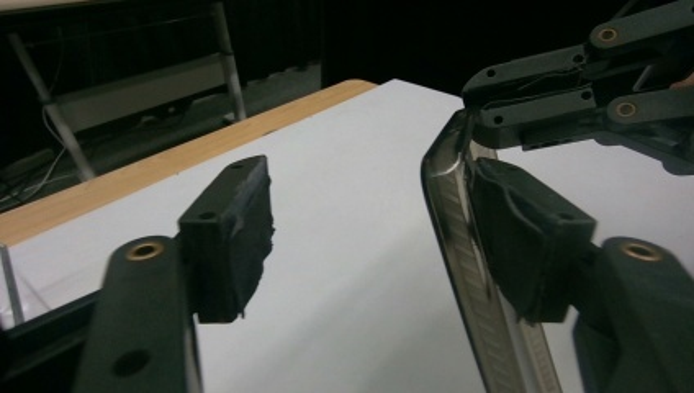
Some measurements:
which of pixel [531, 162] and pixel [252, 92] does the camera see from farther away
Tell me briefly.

Farther: pixel [252, 92]

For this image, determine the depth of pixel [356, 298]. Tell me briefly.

Approximately 260mm.

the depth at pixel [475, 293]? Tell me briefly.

Somewhere near 90mm.

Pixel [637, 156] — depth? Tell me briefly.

I'd estimate 411mm.

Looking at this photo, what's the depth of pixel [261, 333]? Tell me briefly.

It's roughly 239mm from the lens.

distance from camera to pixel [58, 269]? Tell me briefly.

About 286mm.

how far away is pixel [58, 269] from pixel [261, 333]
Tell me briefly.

It comes to 186mm.

